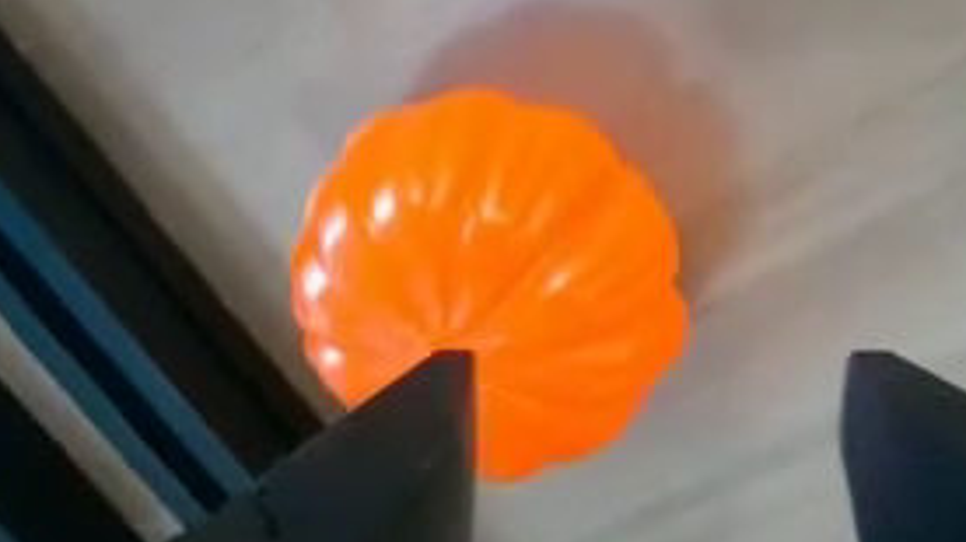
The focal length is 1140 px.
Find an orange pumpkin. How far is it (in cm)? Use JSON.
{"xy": [488, 243], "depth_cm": 13.0}
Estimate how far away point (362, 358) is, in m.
0.136
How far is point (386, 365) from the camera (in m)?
0.134
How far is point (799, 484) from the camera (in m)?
0.168
